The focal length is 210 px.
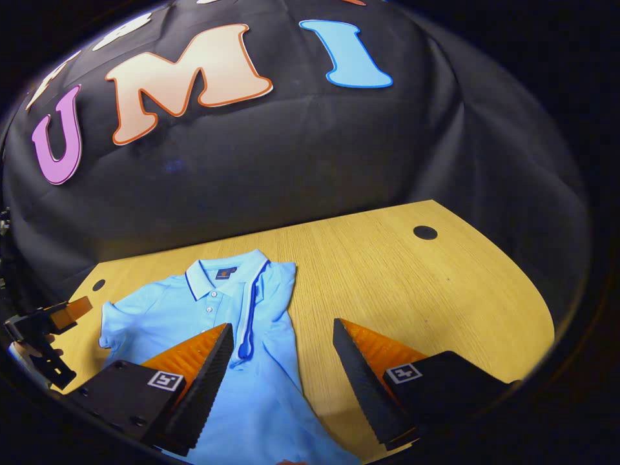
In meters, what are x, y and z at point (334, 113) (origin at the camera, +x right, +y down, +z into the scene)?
(0.062, -0.280, 0.365)

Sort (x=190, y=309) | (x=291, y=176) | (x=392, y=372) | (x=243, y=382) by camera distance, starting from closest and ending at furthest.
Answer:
(x=392, y=372)
(x=243, y=382)
(x=190, y=309)
(x=291, y=176)

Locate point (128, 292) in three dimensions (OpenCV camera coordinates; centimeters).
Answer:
(-39.1, 15.1, 30.3)

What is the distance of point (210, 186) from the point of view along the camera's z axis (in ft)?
1.262

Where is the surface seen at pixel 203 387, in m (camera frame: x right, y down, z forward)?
(-0.045, 0.081, 0.059)

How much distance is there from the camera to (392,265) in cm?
32.8

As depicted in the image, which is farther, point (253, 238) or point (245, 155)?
point (253, 238)

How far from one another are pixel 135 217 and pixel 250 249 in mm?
311

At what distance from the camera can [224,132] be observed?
33.0cm

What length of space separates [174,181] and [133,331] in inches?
13.89

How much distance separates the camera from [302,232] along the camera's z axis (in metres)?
0.456

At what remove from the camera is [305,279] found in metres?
0.327

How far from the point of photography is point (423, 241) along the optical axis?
1.213 feet

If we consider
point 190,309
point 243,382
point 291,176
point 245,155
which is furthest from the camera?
point 291,176

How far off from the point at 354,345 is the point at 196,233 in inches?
17.90

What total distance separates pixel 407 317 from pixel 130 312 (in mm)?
484

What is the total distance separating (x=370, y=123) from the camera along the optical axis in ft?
1.293

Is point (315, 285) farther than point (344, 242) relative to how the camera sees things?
No

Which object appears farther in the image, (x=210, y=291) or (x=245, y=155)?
(x=245, y=155)

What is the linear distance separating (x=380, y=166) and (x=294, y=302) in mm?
398

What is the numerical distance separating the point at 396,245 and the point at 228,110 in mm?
435

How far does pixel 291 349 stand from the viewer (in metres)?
0.210

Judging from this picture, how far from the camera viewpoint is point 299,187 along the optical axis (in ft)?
1.442
